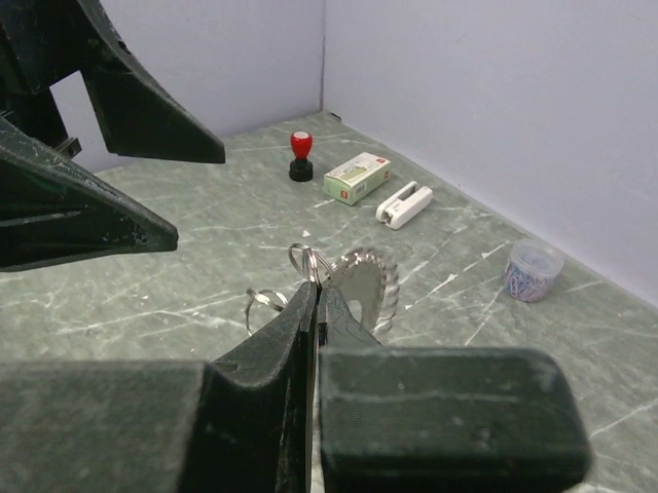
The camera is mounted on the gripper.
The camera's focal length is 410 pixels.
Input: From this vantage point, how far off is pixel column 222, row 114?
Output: about 77.7 cm
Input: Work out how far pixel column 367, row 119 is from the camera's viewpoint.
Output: about 82.6 cm
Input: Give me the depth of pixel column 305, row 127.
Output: about 83.2 cm
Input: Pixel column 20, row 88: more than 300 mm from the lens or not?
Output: no
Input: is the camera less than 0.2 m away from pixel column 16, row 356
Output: no
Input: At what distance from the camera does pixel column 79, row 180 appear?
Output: about 16.2 cm
